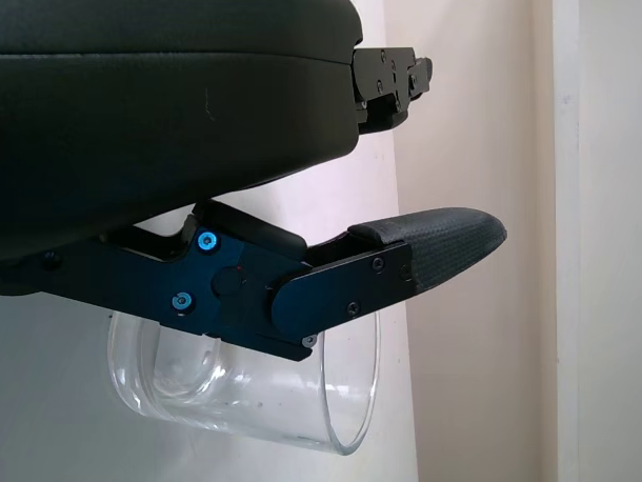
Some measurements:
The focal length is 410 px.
The point at (510, 278) is at a depth of fifty-four centimetres.
The point at (184, 427) is at a depth of sixteen centimetres.
The point at (328, 461) is at a depth of twenty-eight centimetres.
The point at (560, 59) is at a depth of thirty-five centimetres.
The point at (361, 189) is at a depth of thirty-seven centimetres.
